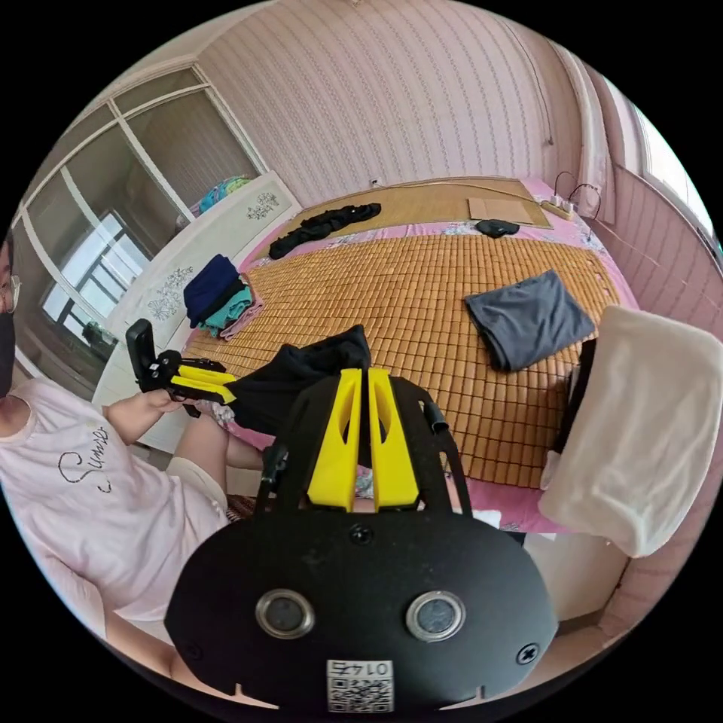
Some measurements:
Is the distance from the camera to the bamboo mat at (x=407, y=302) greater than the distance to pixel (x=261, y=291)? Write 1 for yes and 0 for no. 0
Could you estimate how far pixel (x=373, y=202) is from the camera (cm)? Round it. 133
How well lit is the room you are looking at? The room is well lit, with daylight coming in through a window on the right.
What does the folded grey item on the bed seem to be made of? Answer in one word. Fabric
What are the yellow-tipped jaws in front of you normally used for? They are used for gripping and holding things.
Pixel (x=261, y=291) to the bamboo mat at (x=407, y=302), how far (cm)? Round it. 92
